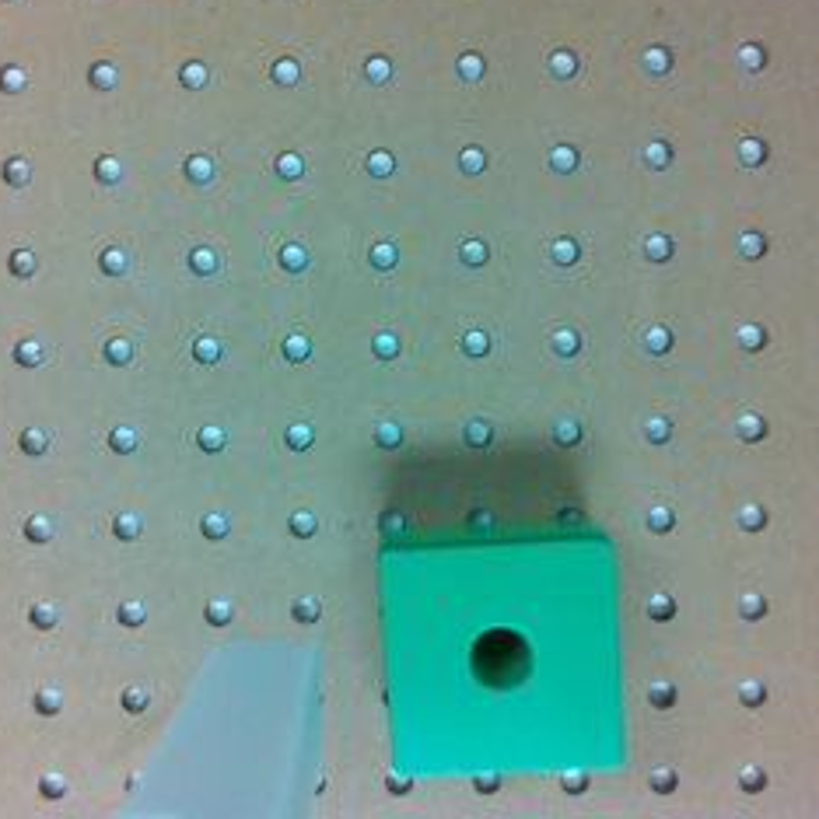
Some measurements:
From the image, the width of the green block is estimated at 0.059 m.
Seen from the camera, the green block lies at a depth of 0.293 m.
